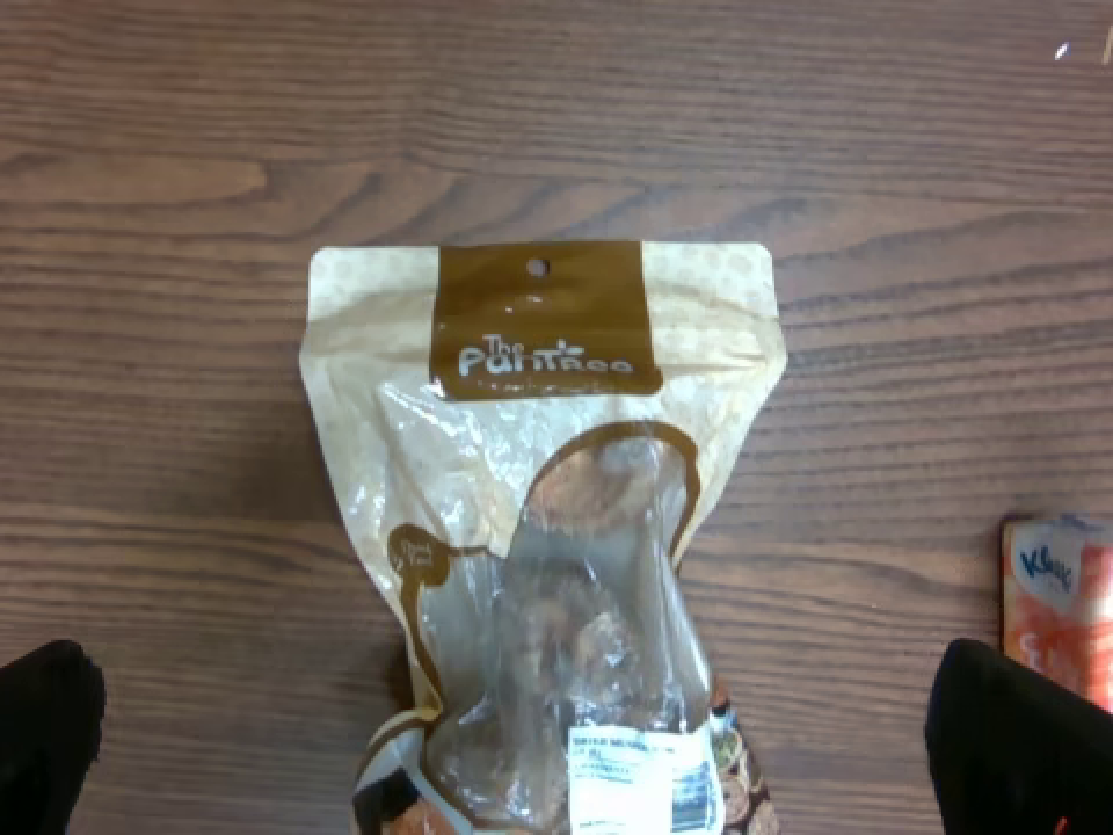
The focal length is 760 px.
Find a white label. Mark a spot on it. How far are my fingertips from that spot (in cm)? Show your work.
Where the fingertips would meet: pixel (490, 685), depth ≈ 9.5 cm
White label: pixel (643, 775), depth ≈ 22.9 cm
Forward = object depth − fingertip depth = 22.9 − 9.5 = 13.4 cm
Right of the fingertips ≈ 4.5 cm
Down from the fingertips ≈ 7.5 cm
Straight-line distance = √(forward² + right² + down²) = √(13.4² + 4.5² + 7.5²) = 16.0 cm
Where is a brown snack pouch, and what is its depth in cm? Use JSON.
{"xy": [539, 374], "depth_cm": 22.7}
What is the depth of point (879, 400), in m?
0.26
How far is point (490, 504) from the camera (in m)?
0.23
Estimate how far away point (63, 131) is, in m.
0.26
